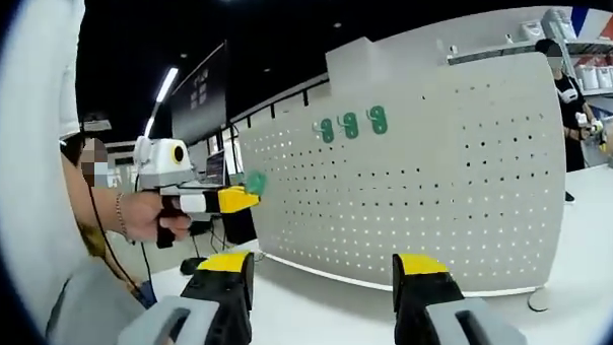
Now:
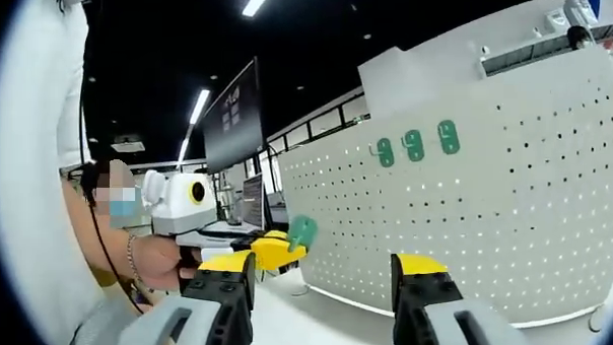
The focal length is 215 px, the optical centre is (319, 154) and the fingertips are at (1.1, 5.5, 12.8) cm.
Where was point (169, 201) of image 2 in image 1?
[156, 160]
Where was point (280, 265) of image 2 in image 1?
[238, 210]
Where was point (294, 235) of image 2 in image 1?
[250, 186]
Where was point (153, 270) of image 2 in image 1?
[138, 221]
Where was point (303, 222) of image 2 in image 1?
[257, 176]
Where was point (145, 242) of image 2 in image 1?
[132, 196]
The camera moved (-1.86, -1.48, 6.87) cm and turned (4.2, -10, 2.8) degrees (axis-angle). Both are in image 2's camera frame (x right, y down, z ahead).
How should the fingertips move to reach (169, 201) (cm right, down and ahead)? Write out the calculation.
In image 1: (156, 160)
Lens distortion: too large to triangulate
Estimated depth ≈ 18.2 cm
Right of the camera ≈ -15.7 cm
Down from the camera ≈ 5.0 cm
From the fingertips = (right, down, depth) - fingertips = (-15.7, 5.0, 18.2) - (1.1, 5.5, 12.8) = (-16.8, -0.5, 5.4) cm
Would the fingertips close on that exact spot? no
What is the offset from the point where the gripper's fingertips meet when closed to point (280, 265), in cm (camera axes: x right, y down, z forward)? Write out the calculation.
In image 1: (238, 210)
Lens distortion: too large to triangulate
Estimated depth ≈ 17.1 cm
Right of the camera ≈ -3.5 cm
Down from the camera ≈ 9.9 cm
From the fingertips = (right, down, depth) - fingertips = (-3.5, 9.9, 17.1) - (1.1, 5.5, 12.8) = (-4.6, 4.4, 4.3) cm
Would the fingertips close on that exact spot? no
